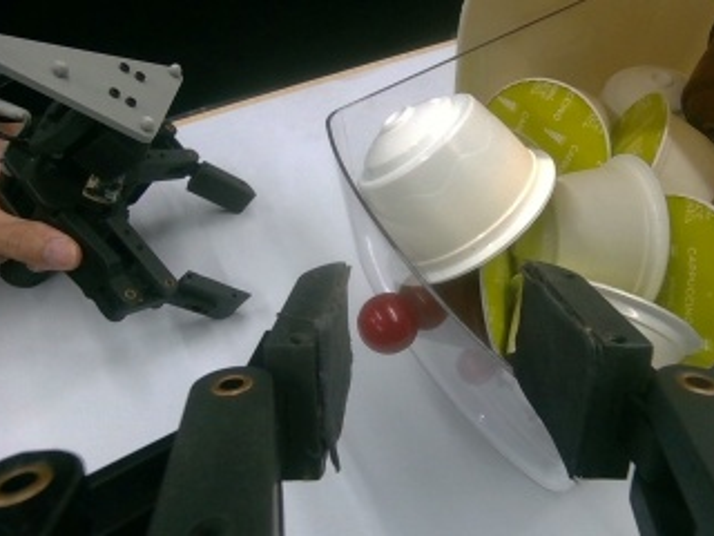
the surface at column 286, row 173 distance from the surface at column 177, row 237: 0.09 meters
the surface at column 132, row 242 vs the surface at column 177, row 237 nearer camera: the surface at column 132, row 242
distance camera to the surface at column 235, row 266: 0.32 meters
distance from camera to the surface at column 485, row 461: 0.24 meters
farther one between the surface at column 329, row 99 and the surface at column 110, row 289: the surface at column 329, row 99
the surface at column 286, row 173 depth estimate: 0.37 meters
